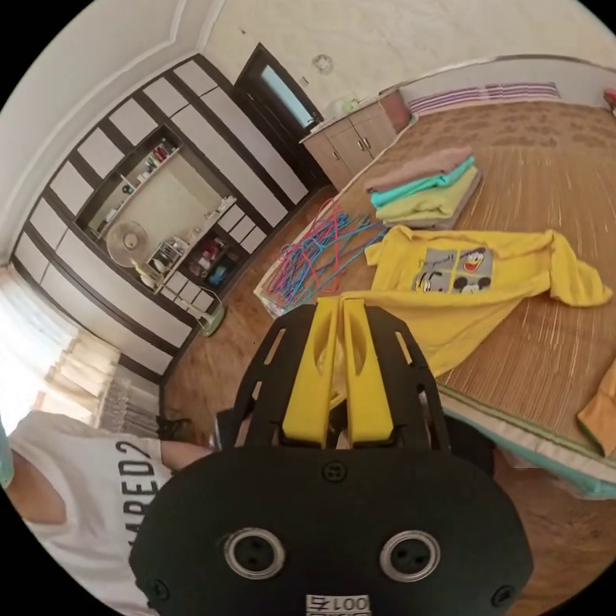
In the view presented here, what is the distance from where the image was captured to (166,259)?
276.2 cm

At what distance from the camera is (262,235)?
10.959 ft

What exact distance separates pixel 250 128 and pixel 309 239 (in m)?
3.123

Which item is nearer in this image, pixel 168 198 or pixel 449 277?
pixel 449 277

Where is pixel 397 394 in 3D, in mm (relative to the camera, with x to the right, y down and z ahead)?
(30, 30, 67)

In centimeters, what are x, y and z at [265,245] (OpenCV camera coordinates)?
(-69.7, -100.1, 340.2)

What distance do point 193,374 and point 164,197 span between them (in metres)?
2.644

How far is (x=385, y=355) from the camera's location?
0.264 feet

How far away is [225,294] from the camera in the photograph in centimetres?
325.5

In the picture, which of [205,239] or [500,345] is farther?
[205,239]

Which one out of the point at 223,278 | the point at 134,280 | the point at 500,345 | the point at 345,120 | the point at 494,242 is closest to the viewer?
the point at 500,345

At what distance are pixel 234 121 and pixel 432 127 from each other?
2.928 meters

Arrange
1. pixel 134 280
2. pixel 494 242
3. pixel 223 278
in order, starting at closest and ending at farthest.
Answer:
pixel 494 242, pixel 134 280, pixel 223 278

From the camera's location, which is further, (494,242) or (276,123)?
(276,123)

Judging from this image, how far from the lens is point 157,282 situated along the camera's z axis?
241.4 cm

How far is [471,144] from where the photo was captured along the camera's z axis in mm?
721

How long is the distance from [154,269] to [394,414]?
3.211 meters

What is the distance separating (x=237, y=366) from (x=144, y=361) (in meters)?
2.102

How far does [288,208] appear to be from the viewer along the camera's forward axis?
3407mm

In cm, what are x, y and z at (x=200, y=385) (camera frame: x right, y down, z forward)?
(-128.2, 90.8, 233.7)

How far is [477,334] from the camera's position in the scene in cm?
35.0

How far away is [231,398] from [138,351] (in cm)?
217.1

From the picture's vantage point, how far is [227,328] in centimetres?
264.4
